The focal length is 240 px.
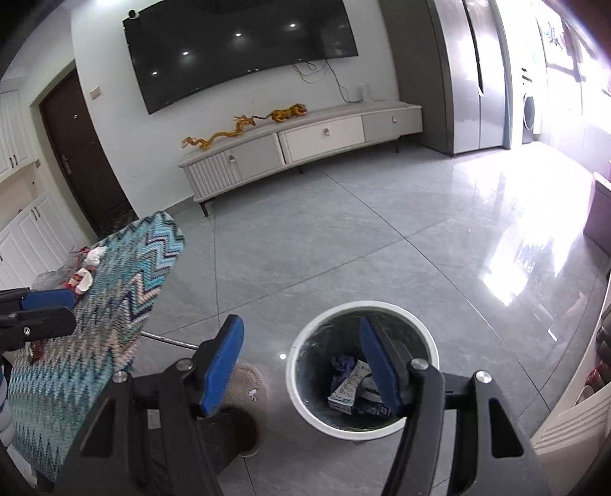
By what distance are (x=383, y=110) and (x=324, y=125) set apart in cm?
47.6

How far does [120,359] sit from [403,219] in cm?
107.9

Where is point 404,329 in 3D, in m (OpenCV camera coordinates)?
(0.183, 0.131, 0.379)

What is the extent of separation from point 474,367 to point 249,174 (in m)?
1.49

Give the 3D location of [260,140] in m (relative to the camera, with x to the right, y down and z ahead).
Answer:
(-0.254, -0.711, 1.287)

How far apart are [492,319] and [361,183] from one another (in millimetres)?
1033

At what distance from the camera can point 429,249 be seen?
2.682ft

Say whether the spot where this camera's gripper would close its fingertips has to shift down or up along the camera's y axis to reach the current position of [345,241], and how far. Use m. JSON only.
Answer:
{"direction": "up", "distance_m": 0.102}

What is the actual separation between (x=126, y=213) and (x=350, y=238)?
2.26 m

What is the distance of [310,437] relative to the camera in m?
0.45

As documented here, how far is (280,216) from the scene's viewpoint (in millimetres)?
1220

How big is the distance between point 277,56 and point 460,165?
58.47 inches

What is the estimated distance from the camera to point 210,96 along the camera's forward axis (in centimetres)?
121.2

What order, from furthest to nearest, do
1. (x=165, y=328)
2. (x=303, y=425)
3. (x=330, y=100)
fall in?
(x=330, y=100) → (x=165, y=328) → (x=303, y=425)

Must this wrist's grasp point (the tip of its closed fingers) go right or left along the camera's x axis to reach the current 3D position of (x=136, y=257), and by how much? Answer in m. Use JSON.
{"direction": "left", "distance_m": 0.280}

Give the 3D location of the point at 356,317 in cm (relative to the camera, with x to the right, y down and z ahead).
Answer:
(10.2, 11.3, 42.1)

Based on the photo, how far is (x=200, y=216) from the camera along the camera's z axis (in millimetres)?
1484

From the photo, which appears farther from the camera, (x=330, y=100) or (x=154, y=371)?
(x=330, y=100)

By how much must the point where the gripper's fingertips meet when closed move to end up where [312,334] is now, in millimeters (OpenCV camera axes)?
(17, 100, 271)

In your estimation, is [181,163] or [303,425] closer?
[303,425]

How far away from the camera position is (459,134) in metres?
1.28

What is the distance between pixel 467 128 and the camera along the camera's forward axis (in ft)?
4.13

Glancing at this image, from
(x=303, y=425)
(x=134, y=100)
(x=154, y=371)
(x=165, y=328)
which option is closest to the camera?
(x=303, y=425)

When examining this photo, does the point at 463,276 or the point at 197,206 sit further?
the point at 197,206

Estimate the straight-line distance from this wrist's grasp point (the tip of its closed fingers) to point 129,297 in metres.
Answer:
0.27

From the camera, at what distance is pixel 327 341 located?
1.408 ft

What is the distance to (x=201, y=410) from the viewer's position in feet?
0.20
